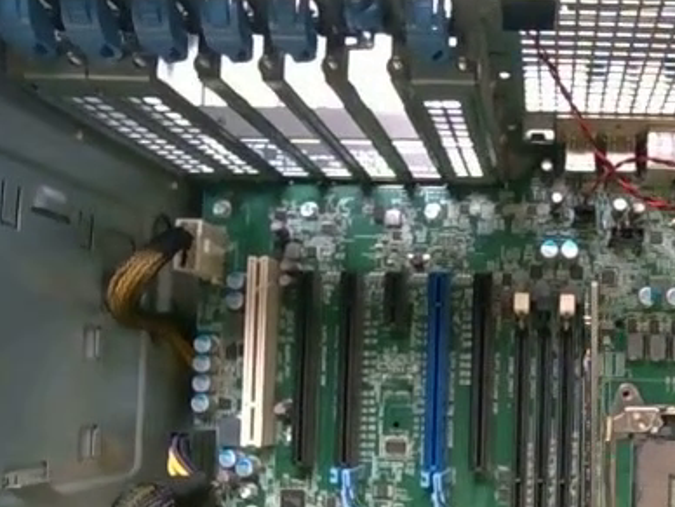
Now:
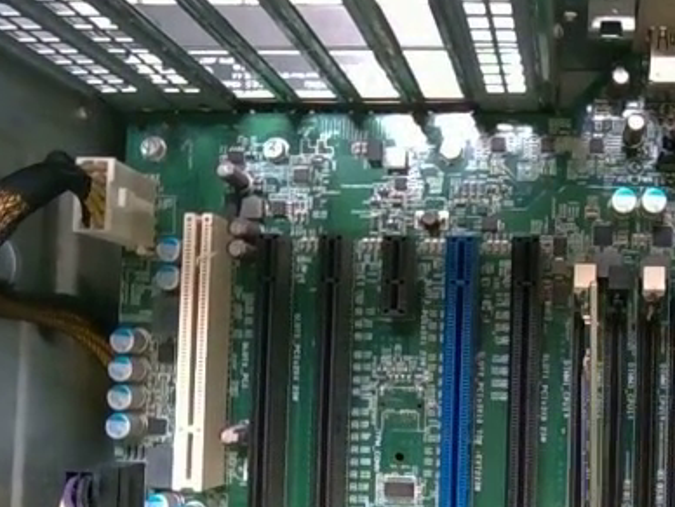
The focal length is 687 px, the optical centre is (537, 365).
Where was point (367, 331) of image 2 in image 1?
[373, 337]
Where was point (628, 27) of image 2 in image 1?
[550, 136]
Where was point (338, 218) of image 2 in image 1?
[352, 259]
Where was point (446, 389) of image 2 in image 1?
[428, 377]
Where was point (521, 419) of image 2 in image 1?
[479, 397]
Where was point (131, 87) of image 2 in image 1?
[210, 169]
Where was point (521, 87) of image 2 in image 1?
[479, 173]
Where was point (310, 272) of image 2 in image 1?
[333, 296]
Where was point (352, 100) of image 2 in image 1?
[363, 177]
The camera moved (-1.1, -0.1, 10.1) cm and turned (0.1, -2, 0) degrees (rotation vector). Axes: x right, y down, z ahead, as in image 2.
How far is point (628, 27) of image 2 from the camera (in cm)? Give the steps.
Same point in image 1: (550, 136)
Lens distortion: small
Corrected for the turn = (550, 136) rotated by (-0.1, 2, 0) degrees = (574, 137)
Parallax in y = 137 − 27 = 110 px
Pixels from centre = 137 − 365 = -228 px
Depth = (focal length × move down − pixels from centre × move ahead) / parallax = (687 × (-0.1) − (-228) × 10.1) / 110 = (-68.7 − (-2302.8)) / 110 = 2234.1 / 110 = 20.3 cm
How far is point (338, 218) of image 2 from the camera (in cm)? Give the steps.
Same point in image 1: (352, 259)
Lens distortion: small
Corrected for the turn = (352, 259) rotated by (-0.1, 2, 0) degrees = (378, 261)
Parallax in y = 261 − 218 = 43 px
Pixels from centre = 261 − 365 = -104 px
Depth = (focal length × move down − pixels from centre × move ahead) / parallax = (687 × (-0.1) − (-104) × 10.1) / 43 = (-68.7 − (-1050.4)) / 43 = 981.7 / 43 = 22.8 cm
